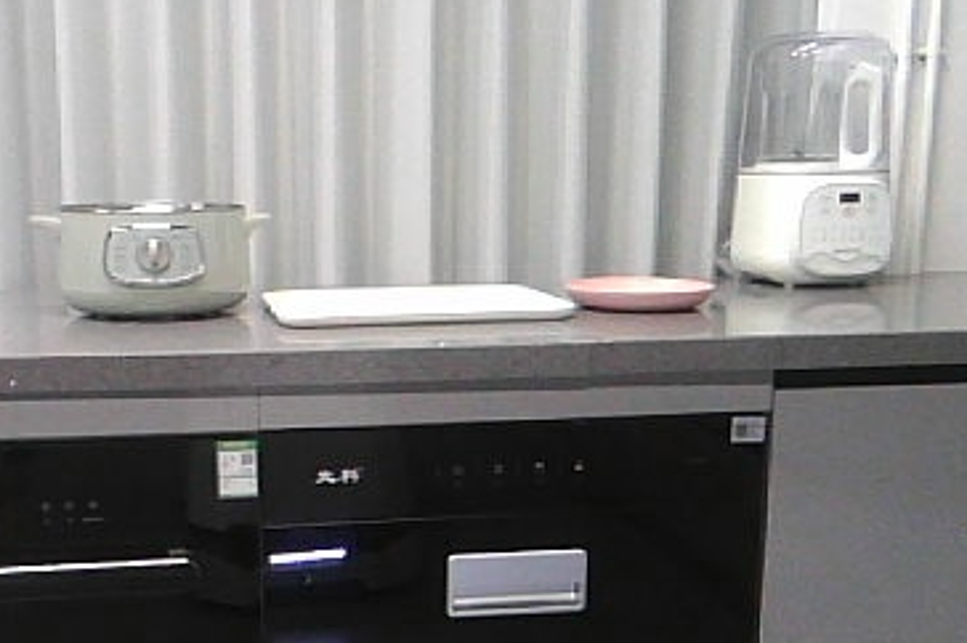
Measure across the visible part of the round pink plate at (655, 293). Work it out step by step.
Actual span ≈ 17.9 cm
Edges: (569, 293), (710, 293)
Apparent span = 710 - 569 = 141 px
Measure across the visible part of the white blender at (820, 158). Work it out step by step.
Actual span ≈ 20.8 cm
Edges: (743, 157), (887, 159)
Apparent span = √((887 - 743)² + (159 - 157)²) = 144 px
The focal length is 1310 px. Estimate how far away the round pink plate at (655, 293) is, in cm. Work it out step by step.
Distance from the camera = focal length × actual span / apparent span = 1310 × 17.9 / 141 = 166.3 cm
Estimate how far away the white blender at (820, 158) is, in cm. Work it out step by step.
Distance from the camera = focal length × actual span / apparent span = 1310 × 20.8 / 144 = 189.2 cm
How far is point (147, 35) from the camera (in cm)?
192.5
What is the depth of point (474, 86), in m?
2.008
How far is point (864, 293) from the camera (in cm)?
185.1
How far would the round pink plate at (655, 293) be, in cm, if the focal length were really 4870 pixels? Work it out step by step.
Distance from the camera = focal length × actual span / apparent span = 4870 × 17.9 / 141 = 618.2 cm
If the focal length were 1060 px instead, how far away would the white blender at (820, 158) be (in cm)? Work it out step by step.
Distance from the camera = focal length × actual span / apparent span = 1060 × 20.8 / 144 = 153.1 cm
